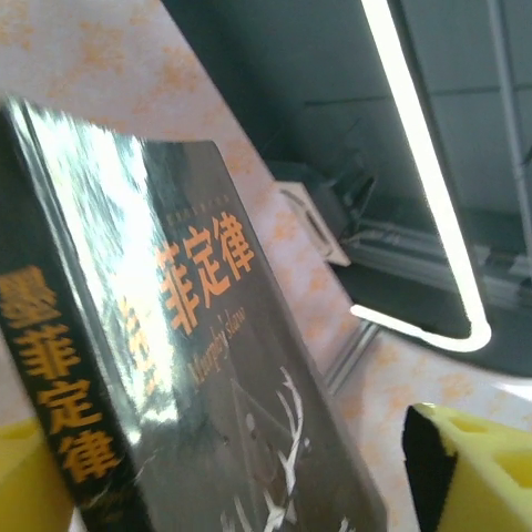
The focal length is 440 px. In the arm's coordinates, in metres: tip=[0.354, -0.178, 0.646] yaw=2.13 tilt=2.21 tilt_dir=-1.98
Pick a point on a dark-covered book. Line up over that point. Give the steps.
Dark-covered book: at (169, 376)
Going straight down, the gripper lands at: (194, 504)
Offset right in the image ≈ -0.021 m
Offset up in the image ≈ -0.003 m
Image right, in the arm's axes = (cos(yaw), sin(yaw)) = (cos(2.13), sin(2.13)) = (-0.531, 0.848)
Image up, in the arm's axes = (-sin(yaw), cos(yaw)) = (-0.848, -0.531)
Move = offset right × image right + offset up × image up = -0.021 × (-0.531, 0.848) + (-0.003) × (-0.848, -0.531) = (0.014, -0.016) m
Goal = tip + move = (0.354, -0.178) + (0.014, -0.016) = (0.368, -0.194) m
Length of the move = √(0.014² + (-0.016)²) = 0.021 m
Lined up before moving (within 0.02 m)? 0.021 ≥ 0.02, so no
